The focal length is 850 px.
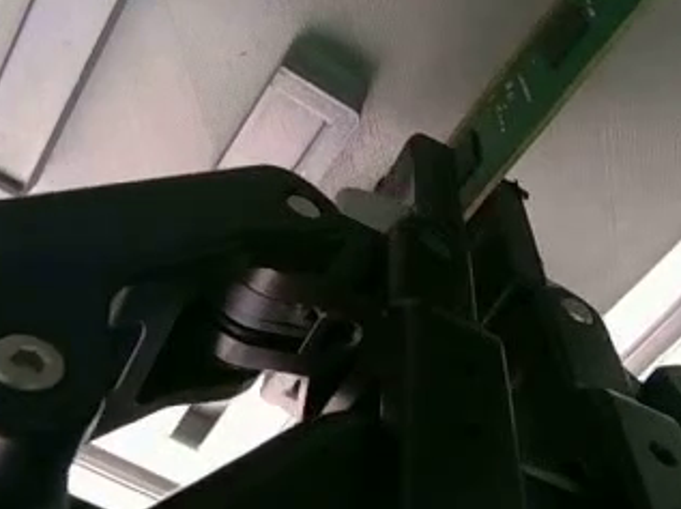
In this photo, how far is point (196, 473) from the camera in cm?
23.8

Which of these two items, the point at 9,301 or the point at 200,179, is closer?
the point at 9,301

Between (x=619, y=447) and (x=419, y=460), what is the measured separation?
1.03 inches

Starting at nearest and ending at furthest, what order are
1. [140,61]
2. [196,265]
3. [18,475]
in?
[18,475] < [196,265] < [140,61]

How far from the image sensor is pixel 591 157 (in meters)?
0.168

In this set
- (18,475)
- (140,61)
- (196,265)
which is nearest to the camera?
(18,475)

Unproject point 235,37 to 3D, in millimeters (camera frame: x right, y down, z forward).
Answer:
(-20, -41, 161)

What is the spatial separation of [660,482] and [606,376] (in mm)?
27

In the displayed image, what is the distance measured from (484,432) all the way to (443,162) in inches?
2.87

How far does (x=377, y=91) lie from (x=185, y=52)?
3.7cm

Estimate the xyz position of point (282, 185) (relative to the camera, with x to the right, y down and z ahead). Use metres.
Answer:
(-0.008, -0.010, 0.120)

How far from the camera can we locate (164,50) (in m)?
0.164

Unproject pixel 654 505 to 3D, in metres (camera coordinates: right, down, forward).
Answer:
(0.031, 0.024, 0.081)

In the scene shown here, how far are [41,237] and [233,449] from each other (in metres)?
0.154

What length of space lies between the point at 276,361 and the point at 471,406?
0.103 ft

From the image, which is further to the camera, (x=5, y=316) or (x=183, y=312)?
(x=183, y=312)

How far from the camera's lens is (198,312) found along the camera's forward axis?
10.8cm

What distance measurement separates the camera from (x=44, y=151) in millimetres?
171

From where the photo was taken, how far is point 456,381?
0.090 metres

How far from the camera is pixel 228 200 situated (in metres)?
0.110

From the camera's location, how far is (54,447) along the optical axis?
0.071 m

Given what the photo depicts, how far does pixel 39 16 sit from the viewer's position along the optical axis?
0.153 m

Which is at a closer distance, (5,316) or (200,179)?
(5,316)
